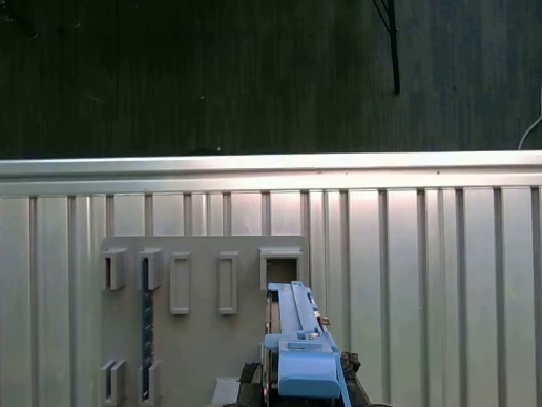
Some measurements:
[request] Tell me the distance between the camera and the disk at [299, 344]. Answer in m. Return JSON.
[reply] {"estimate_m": 0.151}
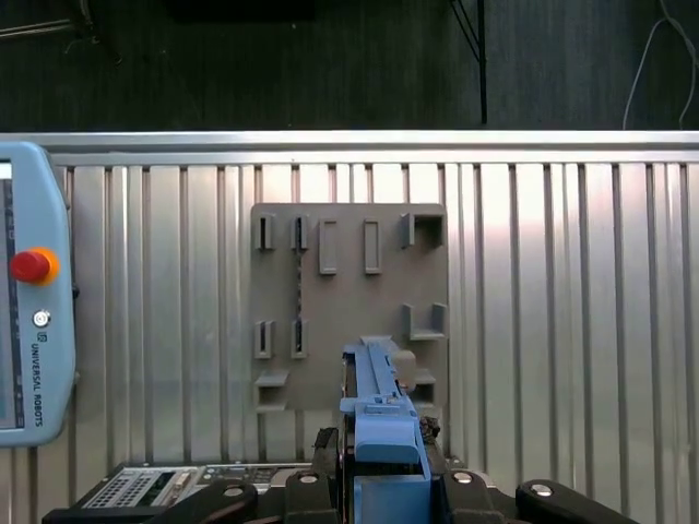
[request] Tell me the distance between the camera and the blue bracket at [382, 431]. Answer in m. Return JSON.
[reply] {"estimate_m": 0.131}
